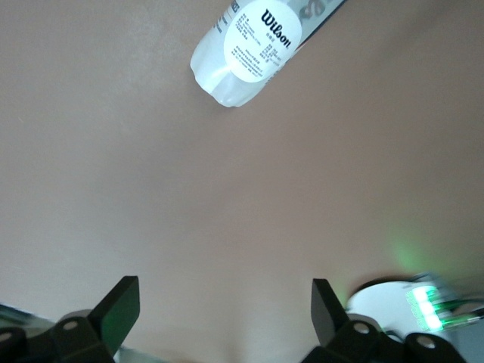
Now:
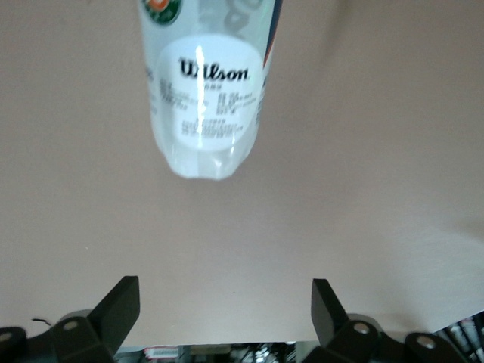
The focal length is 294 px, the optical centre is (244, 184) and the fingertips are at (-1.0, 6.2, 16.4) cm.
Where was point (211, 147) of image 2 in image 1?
[238, 74]
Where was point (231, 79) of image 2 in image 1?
[281, 40]
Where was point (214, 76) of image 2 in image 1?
[275, 31]
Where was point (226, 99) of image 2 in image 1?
[270, 50]
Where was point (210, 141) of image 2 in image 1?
[242, 69]
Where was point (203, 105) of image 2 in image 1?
[256, 43]
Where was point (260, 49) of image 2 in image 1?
[303, 37]
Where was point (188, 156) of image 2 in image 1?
[219, 71]
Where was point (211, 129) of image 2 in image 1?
[248, 62]
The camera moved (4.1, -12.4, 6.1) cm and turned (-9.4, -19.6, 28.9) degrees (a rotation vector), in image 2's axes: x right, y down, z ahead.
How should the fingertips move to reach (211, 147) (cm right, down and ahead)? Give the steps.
Same point in image 1: (238, 74)
Lens distortion: small
Corrected for the turn = (238, 74) rotated by (9.4, 19.6, -28.9) degrees = (269, 6)
Shift in y = 6 − 147 = -141 px
Pixels from centre = 6 − 184 = -178 px
Depth = (focal length × move down − pixels from centre × move ahead) / shift = (294 × (-12.4) − (-178) × 6.1) / (-141) = (-3645.6 − (-1085.8)) / (-141) = -2559.8 / (-141) = 18.2 cm
Right of the camera = (x − centre x) × depth / focal length = (211 − 244) × 18.2 / 294 = -2.0 cm
Down from the camera = (y − centre y) × depth / focal length = (147 − 184) × 18.2 / 294 = -2.3 cm
Offset = (right, down, depth) − fingertips = (-2.0, -2.3, 18.2) − (-1.0, 6.2, 16.4) = (-1.0, -8.5, 1.8) cm
Between the fingers? no
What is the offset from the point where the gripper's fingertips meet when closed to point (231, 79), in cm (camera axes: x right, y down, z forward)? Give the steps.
Same point in image 1: (281, 40)
Lens distortion: small
Corrected for the turn = (281, 40) rotated by (9.4, 19.6, -28.9) degrees = (292, -63)
Shift in y = -63 − 79 = -142 px
Pixels from centre = -63 − 184 = -247 px
Depth = (focal length × move down − pixels from centre × move ahead) / shift = (294 × (-12.4) − (-247) × 6.1) / (-142) = (-3645.6 − (-1506.7)) / (-142) = -2138.9 / (-142) = 15.1 cm
Right of the camera = (x − centre x) × depth / focal length = (231 − 244) × 15.1 / 294 = -0.7 cm
Down from the camera = (y − centre y) × depth / focal length = (79 − 184) × 15.1 / 294 = -5.4 cm
Offset = (right, down, depth) − fingertips = (-0.7, -5.4, 15.1) − (-1.0, 6.2, 16.4) = (0.3, -11.6, -1.3) cm
Between the fingers? no
